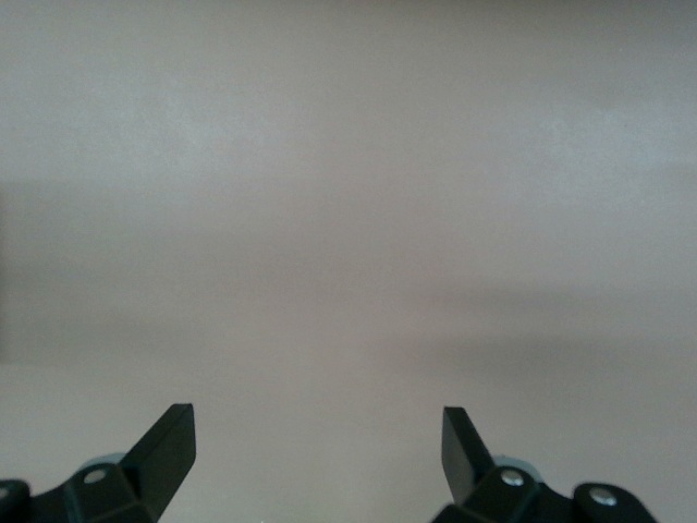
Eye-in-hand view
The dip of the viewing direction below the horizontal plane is 81°.
